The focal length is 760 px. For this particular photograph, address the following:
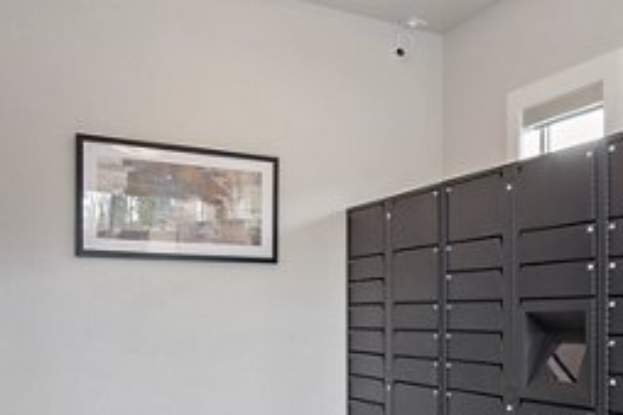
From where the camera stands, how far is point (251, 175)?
4.18 m

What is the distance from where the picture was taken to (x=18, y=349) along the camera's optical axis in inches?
145

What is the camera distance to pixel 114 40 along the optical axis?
401cm

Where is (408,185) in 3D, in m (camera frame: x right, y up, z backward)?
(0.60, 0.13, -4.59)

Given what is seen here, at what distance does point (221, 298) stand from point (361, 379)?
0.87 meters

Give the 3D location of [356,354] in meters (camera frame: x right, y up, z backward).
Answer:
(0.26, -0.83, -4.22)

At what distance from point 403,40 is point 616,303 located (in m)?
2.65

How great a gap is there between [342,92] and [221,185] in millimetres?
908

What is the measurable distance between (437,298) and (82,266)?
5.50 feet

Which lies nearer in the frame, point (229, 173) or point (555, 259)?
point (555, 259)

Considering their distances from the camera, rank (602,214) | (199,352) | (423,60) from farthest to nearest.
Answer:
(423,60) → (199,352) → (602,214)

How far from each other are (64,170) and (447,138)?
2.13 meters

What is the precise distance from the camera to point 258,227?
13.7ft

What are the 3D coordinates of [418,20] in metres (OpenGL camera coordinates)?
(0.64, 1.07, -4.51)

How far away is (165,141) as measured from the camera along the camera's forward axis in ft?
13.3

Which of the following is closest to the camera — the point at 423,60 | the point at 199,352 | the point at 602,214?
the point at 602,214

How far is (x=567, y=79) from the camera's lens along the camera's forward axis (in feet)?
11.8

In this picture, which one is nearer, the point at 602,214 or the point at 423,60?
the point at 602,214

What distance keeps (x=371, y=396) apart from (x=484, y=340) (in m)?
1.12

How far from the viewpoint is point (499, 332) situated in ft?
9.82

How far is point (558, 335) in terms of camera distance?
2828 millimetres

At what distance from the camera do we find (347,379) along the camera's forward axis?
4.29 metres
